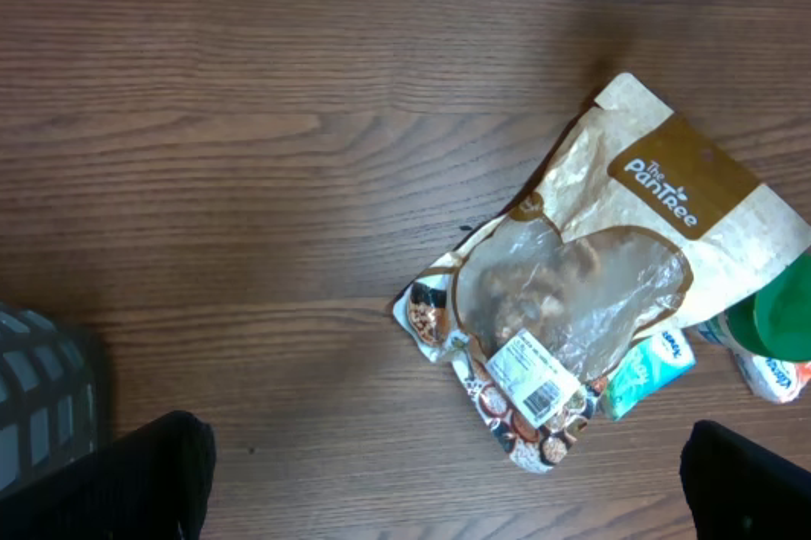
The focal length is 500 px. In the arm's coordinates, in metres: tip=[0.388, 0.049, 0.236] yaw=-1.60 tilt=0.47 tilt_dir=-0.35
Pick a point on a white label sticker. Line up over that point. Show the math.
White label sticker: pixel (538, 385)
Going straight down, the gripper lands at: (386, 313)
Offset right in the image ≈ 0.087 m
Offset up in the image ≈ -0.036 m
Image right, in the arm's axes = (cos(yaw), sin(yaw)) = (cos(-1.60), sin(-1.60)) = (-0.029, -1.000)
Image up, in the arm's axes = (-sin(yaw), cos(yaw)) = (1.000, -0.029)
Move = offset right × image right + offset up × image up = 0.087 × (-0.029, -1.000) + (-0.036) × (1.000, -0.029) = (-0.039, -0.086) m
New position = tip + move = (0.388, 0.049) + (-0.039, -0.086) = (0.349, -0.037) m
Length of the move = √((-0.039)² + (-0.086)²) = 0.094 m
Lined up before moving (within 0.02 m)? 0.094 ≥ 0.02, so no
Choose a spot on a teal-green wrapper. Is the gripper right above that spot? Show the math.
Teal-green wrapper: pixel (660, 359)
Going straight down, the gripper lands at: (386, 313)
Offset right in the image ≈ 0.184 m
Offset up in the image ≈ -0.030 m
Image right, in the arm's axes = (cos(yaw), sin(yaw)) = (cos(-1.60), sin(-1.60)) = (-0.029, -1.000)
Image up, in the arm's axes = (-sin(yaw), cos(yaw)) = (1.000, -0.029)
Move = offset right × image right + offset up × image up = 0.184 × (-0.029, -1.000) + (-0.030) × (1.000, -0.029) = (-0.035, -0.183) m
New position = tip + move = (0.388, 0.049) + (-0.035, -0.183) = (0.353, -0.134) m
Length of the move = √((-0.035)² + (-0.183)²) = 0.186 m
Lined up (within 0.02 m)? 0.186 ≥ 0.02, so no
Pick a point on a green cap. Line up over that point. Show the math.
Green cap: pixel (788, 321)
Going straight down, the gripper lands at: (386, 313)
Offset right in the image ≈ 0.231 m
Offset up in the image ≈ 0.002 m
Image right, in the arm's axes = (cos(yaw), sin(yaw)) = (cos(-1.60), sin(-1.60)) = (-0.029, -1.000)
Image up, in the arm's axes = (-sin(yaw), cos(yaw)) = (1.000, -0.029)
Move = offset right × image right + offset up × image up = 0.231 × (-0.029, -1.000) + 0.002 × (1.000, -0.029) = (-0.005, -0.231) m
New position = tip + move = (0.388, 0.049) + (-0.005, -0.231) = (0.383, -0.182) m
Length of the move = √((-0.005)² + (-0.231)²) = 0.231 m
Lined up before moving (within 0.02 m)? 0.231 ≥ 0.02, so no
